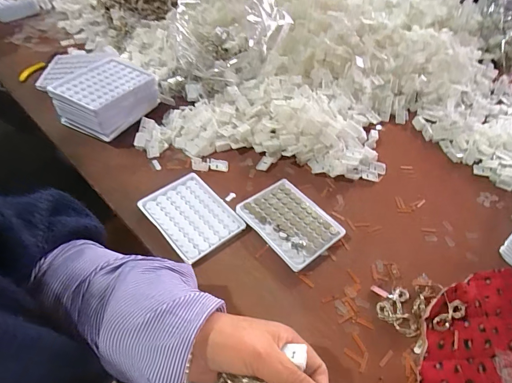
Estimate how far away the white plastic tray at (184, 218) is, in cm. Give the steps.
Opposite edges: (165, 186), (217, 247)
Physical size ≈ 11.3 cm
Apparent size = √((217 - 165)² + (247 - 186)²) = 80 px
Focal length ≈ 320 px
Distance = focal length · physical size / apparent size = 320 · 11.3 / 80 = 45.2 cm
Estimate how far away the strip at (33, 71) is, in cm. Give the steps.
Opposite edges: (18, 81), (45, 62)
Physical size ≈ 6.3 cm
Apparent size = √((45 - 18)² + (81 - 62)²) = 33 px
Distance = focal length · physical size / apparent size = 320 · 6.3 / 33 = 61.1 cm
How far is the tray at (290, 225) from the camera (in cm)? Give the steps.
Opposite edges: (261, 191), (322, 254)
Physical size ≈ 12.4 cm
Apparent size = √((322 - 261)² + (254 - 191)²) = 88 px
Distance = focal length · physical size / apparent size = 320 · 12.4 / 88 = 45.1 cm
